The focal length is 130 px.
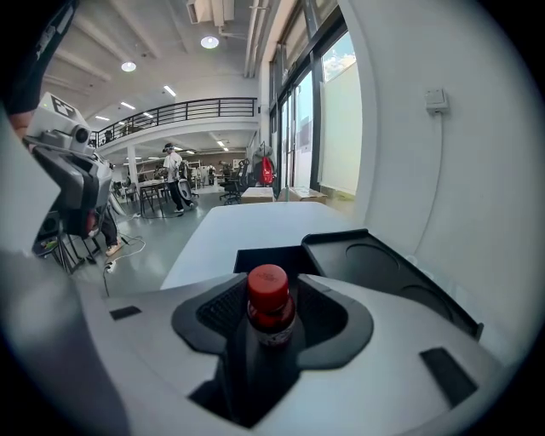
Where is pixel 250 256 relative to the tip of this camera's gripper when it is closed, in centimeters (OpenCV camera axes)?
(-3.0, 1.7, 10.3)

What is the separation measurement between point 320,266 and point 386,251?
0.419ft

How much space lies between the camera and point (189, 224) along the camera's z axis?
7.259 feet

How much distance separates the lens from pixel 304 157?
5.965 ft

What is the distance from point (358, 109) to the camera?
0.780 meters

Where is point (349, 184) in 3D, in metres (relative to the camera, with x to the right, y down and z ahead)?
(0.728, -0.292, 1.093)

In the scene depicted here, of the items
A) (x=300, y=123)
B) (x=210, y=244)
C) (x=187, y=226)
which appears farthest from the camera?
(x=187, y=226)

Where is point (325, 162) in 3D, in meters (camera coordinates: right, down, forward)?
(0.630, -0.629, 1.397)

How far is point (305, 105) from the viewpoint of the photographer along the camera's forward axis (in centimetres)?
158.1

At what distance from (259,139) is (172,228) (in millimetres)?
3542

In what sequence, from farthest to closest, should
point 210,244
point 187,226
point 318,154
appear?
point 187,226
point 318,154
point 210,244

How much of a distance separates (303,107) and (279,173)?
1560 mm

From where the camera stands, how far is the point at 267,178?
289.4cm

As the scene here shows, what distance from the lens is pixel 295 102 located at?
1848mm

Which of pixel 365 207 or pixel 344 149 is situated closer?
pixel 365 207

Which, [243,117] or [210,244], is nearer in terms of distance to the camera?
[210,244]

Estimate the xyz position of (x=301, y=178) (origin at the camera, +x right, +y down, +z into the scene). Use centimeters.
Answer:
(46.8, -60.8, 204.5)

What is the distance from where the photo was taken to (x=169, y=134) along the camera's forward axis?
3.599 m

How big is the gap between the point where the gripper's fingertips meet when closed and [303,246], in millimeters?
111

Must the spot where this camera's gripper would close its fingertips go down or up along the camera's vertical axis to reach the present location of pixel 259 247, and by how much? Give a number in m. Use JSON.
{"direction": "down", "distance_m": 0.030}

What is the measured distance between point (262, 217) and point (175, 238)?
194.9 centimetres

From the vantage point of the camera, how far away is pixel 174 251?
1438 mm

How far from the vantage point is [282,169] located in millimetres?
2867

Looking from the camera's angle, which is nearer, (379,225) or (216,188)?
(379,225)

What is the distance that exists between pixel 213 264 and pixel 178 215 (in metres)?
3.163

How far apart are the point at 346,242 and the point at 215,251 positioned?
290 mm

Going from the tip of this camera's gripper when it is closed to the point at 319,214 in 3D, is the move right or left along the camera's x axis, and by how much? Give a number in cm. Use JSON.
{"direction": "right", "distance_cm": 22.1}
